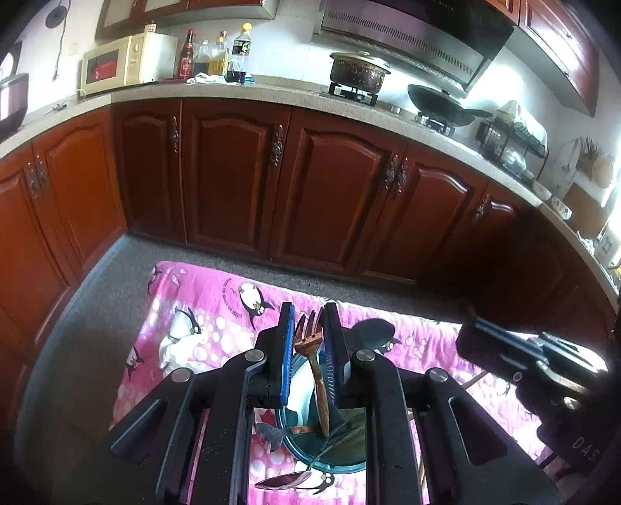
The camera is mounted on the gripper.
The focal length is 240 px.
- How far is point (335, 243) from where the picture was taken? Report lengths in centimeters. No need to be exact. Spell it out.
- one hundred centimetres
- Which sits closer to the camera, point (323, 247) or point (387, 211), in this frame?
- point (387, 211)
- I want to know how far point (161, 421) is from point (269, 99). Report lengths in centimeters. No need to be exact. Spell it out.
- seventy-nine centimetres
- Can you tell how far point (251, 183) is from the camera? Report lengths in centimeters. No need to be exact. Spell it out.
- eighty-five centimetres
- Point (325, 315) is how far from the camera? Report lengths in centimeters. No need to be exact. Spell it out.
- eleven centimetres
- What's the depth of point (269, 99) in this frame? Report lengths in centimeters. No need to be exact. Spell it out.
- sixty-three centimetres
